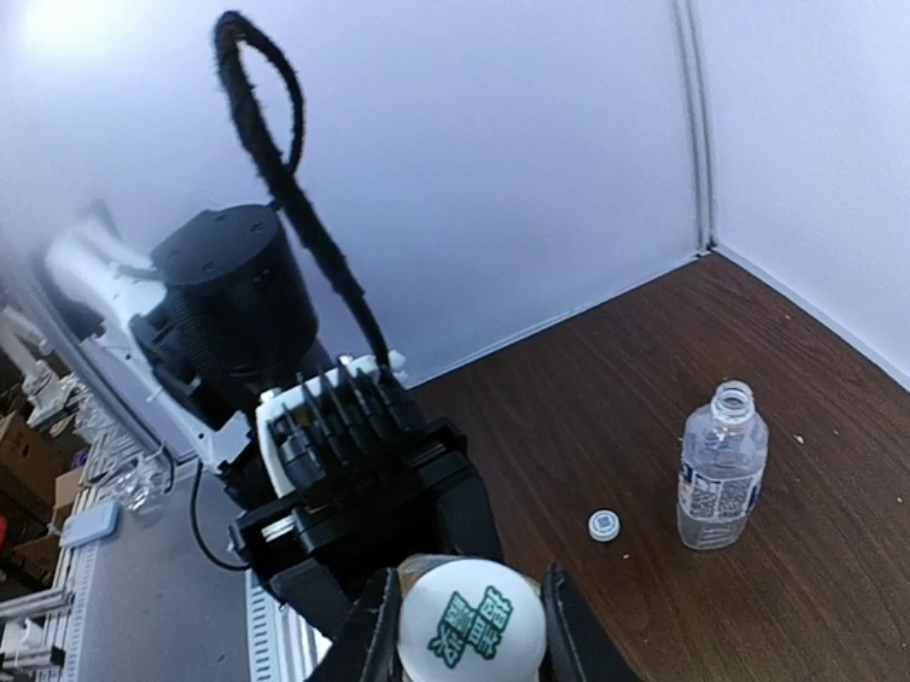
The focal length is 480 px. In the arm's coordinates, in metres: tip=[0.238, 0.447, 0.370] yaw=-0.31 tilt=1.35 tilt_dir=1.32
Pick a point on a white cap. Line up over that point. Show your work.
White cap: pixel (472, 624)
Going straight down, the gripper lands at: (469, 596)
Gap right in the image: about 0.004 m
Gap up in the image: about -0.011 m
Image right, in the arm's axes = (cos(yaw), sin(yaw)) = (cos(-0.31), sin(-0.31)) = (0.952, -0.305)
Image up, in the arm's axes = (-sin(yaw), cos(yaw)) = (0.305, 0.952)
Move = gap right * image right + gap up * image up = 0.004 * (0.952, -0.305) + (-0.011) * (0.305, 0.952) = (0.000, -0.012) m
Goal = tip + move = (0.238, 0.447) + (0.000, -0.012) = (0.238, 0.435) m
Length of the move = sqrt(0.000^2 + (-0.012)^2) = 0.012 m
Lined up to begin with (within 0.02 m)? 0.012 < 0.02, so yes
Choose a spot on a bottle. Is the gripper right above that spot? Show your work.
Bottle: pixel (725, 441)
Going straight down, the gripper lands at: (469, 596)
Gap right in the image: about 0.138 m
Gap up in the image: about 0.157 m
Image right, in the arm's axes = (cos(yaw), sin(yaw)) = (cos(-0.31), sin(-0.31)) = (0.952, -0.305)
Image up, in the arm's axes = (-sin(yaw), cos(yaw)) = (0.305, 0.952)
Move = gap right * image right + gap up * image up = 0.138 * (0.952, -0.305) + 0.157 * (0.305, 0.952) = (0.179, 0.107) m
Goal = tip + move = (0.238, 0.447) + (0.179, 0.107) = (0.417, 0.554) m
Length of the move = sqrt(0.179^2 + 0.107^2) = 0.209 m
Lined up (within 0.02 m)? 0.209 >= 0.02, so no
